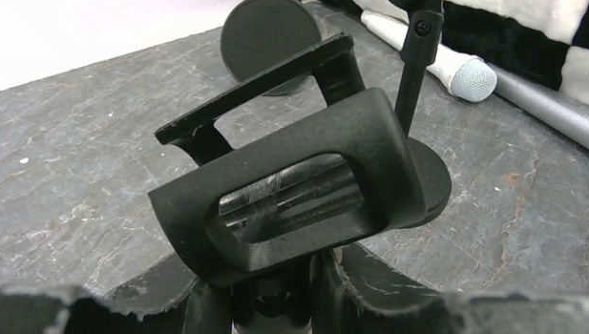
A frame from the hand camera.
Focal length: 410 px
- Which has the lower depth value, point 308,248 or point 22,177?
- Point 308,248.
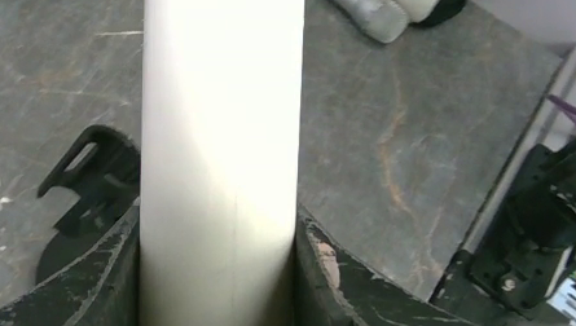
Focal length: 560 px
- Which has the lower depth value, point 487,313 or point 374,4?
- Point 487,313.
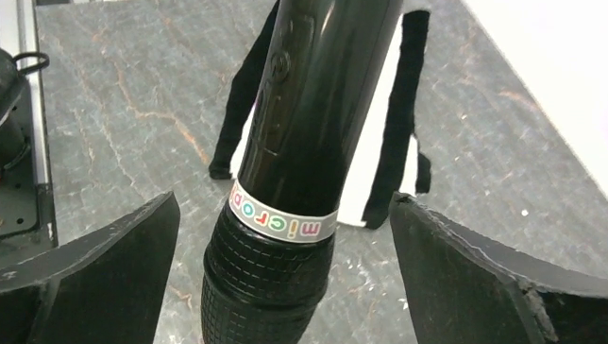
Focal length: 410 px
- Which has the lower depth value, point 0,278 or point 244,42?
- Point 0,278.
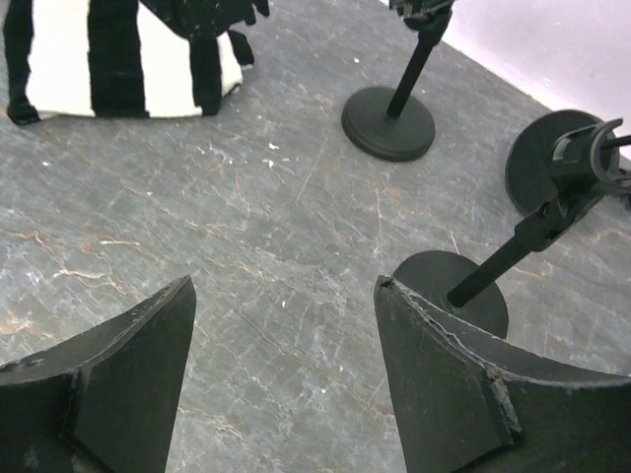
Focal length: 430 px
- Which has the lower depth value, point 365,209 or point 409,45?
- Point 365,209.
